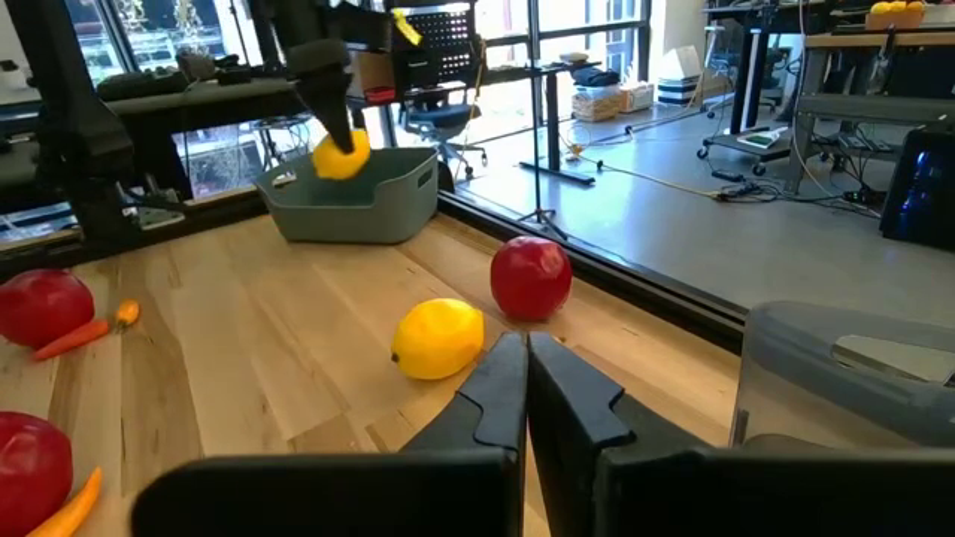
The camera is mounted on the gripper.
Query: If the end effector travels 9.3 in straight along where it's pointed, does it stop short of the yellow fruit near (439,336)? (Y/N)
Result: N.
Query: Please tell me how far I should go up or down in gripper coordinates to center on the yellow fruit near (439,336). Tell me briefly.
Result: You'd move 3.8 in down.
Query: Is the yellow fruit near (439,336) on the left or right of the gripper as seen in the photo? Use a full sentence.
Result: The lateral correction needed for the yellow fruit near (439,336) is to the left.
